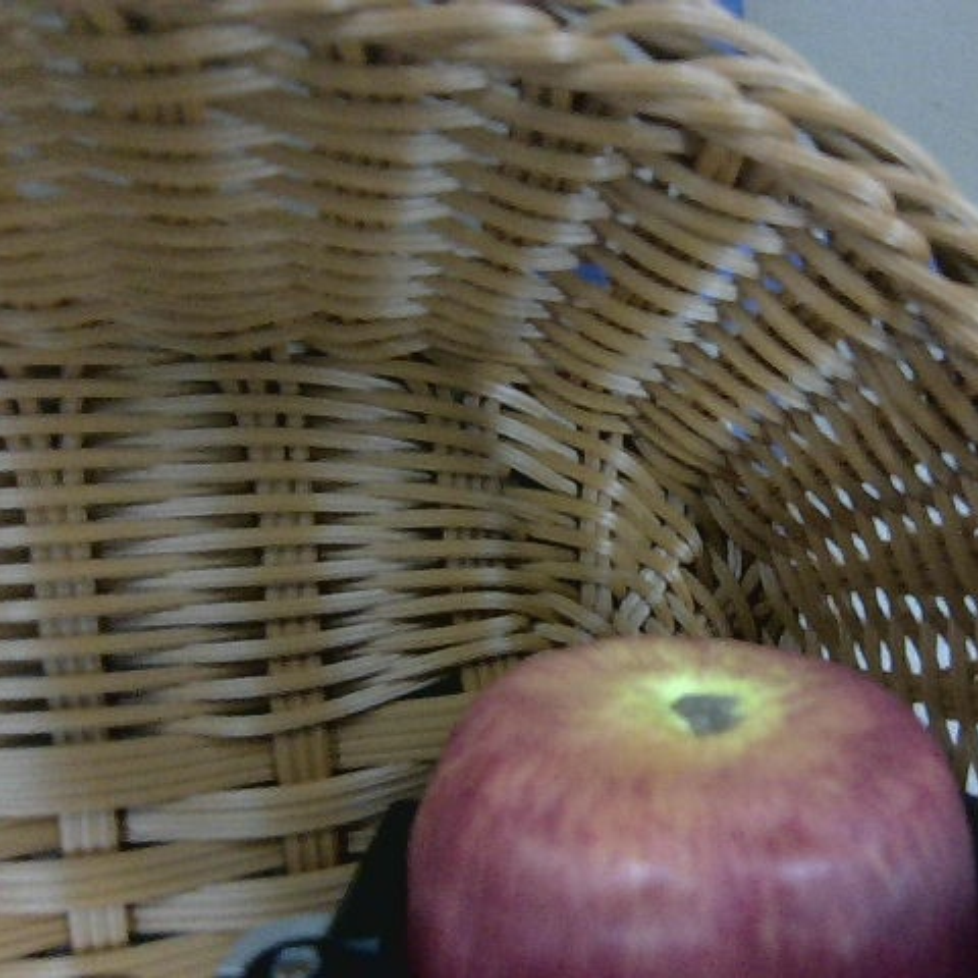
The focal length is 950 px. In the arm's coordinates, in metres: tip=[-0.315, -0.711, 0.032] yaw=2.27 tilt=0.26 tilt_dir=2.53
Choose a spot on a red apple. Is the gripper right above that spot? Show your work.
Red apple: at (697, 813)
Where the gripper would land: (646, 793)
Gap right in the picture ≈ -0.012 m (measured in the arm's xy plane; from this camera angle, the point appears right of the landing spot)
Gap up in the picture ≈ 0.020 m (measured in the arm's xy plane; from this camera angle, the point appears below the landing spot)
Picture right, in the arm's axes = (cos(yaw), sin(yaw)) = (cos(2.27), sin(2.27)) = (-0.644, 0.765)
Picture up, in the arm's axes = (-sin(yaw), cos(yaw)) = (-0.765, -0.644)
Move = gap right · picture right + gap up · picture up = -0.012 · (-0.644, 0.765) + 0.020 · (-0.765, -0.644) = (-0.008, -0.022) m
Goal = tip + move = (-0.315, -0.711) + (-0.008, -0.022) = (-0.323, -0.733) m
Distance to move = √((-0.008)² + (-0.022)²) = 0.023 m
Lined up (within 0.02 m)? 0.023 ≥ 0.02, so no
